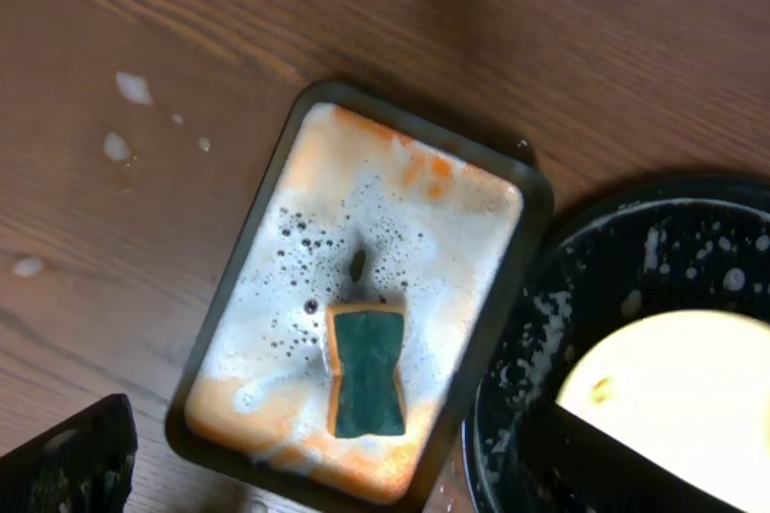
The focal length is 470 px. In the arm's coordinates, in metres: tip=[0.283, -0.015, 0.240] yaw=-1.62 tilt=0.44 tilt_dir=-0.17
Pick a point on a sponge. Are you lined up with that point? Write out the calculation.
Sponge: at (362, 325)
Going straight down, the gripper lands at: (304, 296)
Error right in the image ≈ 0.040 m
Error up in the image ≈ -0.017 m
Image right, in the arm's axes = (cos(yaw), sin(yaw)) = (cos(-1.62), sin(-1.62)) = (-0.049, -0.999)
Image up, in the arm's axes = (-sin(yaw), cos(yaw)) = (0.999, -0.049)
Move = error right · image right + error up · image up = 0.040 · (-0.049, -0.999) + (-0.017) · (0.999, -0.049) = (-0.019, -0.039) m
Target = tip + move = (0.283, -0.015) + (-0.019, -0.039) = (0.264, -0.054) m
Distance to move = √((-0.019)² + (-0.039)²) = 0.043 m
Lined up (within 0.02 m)? 0.043 ≥ 0.02, so no
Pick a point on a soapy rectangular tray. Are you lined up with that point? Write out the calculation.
Soapy rectangular tray: at (214, 456)
Going straight down, the gripper lands at: (304, 296)
Error right in the image ≈ -0.064 m
Error up in the image ≈ -0.117 m
Image right, in the arm's axes = (cos(yaw), sin(yaw)) = (cos(-1.62), sin(-1.62)) = (-0.049, -0.999)
Image up, in the arm's axes = (-sin(yaw), cos(yaw)) = (0.999, -0.049)
Move = error right · image right + error up · image up = -0.064 · (-0.049, -0.999) + (-0.117) · (0.999, -0.049) = (-0.114, 0.070) m
Target = tip + move = (0.283, -0.015) + (-0.114, 0.070) = (0.169, 0.055) m
Distance to move = √((-0.114)² + 0.070²) = 0.134 m
Lined up (within 0.02 m)? 0.134 ≥ 0.02, so no
